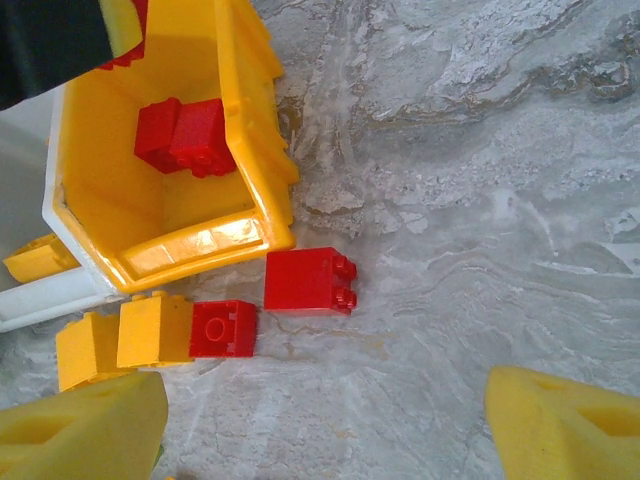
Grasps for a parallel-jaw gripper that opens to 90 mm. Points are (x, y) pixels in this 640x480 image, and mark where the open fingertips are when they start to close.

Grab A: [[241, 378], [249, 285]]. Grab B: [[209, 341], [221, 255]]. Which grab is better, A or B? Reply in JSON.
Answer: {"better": "A", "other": "finger_hits_object"}

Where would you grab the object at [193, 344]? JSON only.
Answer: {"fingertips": [[236, 373], [249, 291]]}

